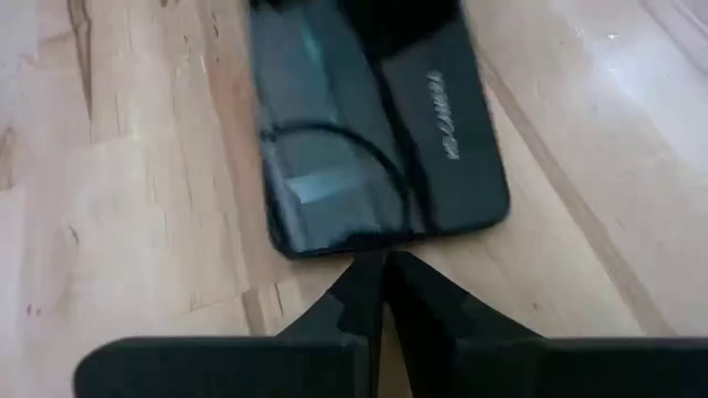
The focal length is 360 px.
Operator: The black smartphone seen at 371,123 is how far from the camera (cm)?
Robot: The depth is 12.0 cm.
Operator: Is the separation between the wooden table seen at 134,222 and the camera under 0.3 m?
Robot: Yes.
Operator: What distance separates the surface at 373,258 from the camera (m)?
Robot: Somewhere near 0.097 m.
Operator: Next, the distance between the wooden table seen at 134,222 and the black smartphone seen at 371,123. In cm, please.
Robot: It comes to 8.8 cm.
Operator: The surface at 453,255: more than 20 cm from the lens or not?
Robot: No.
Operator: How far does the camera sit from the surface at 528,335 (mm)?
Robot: It's about 58 mm away.
